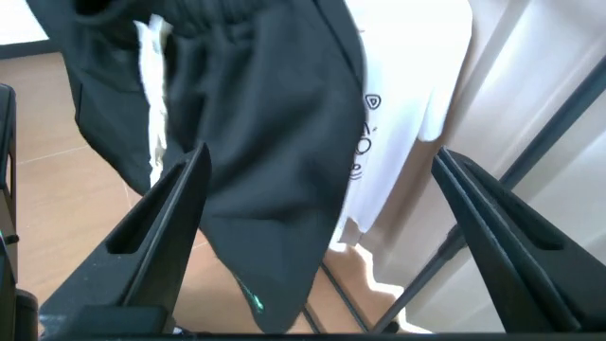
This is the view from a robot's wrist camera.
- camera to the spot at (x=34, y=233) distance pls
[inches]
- Around 48.4in
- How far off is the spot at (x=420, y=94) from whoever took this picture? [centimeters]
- Around 64.3cm
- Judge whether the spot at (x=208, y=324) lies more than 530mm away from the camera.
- Yes
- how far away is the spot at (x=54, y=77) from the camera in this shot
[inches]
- Around 75.4in
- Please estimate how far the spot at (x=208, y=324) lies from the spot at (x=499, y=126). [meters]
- Around 1.092m
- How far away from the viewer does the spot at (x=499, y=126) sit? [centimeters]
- Around 63.9cm
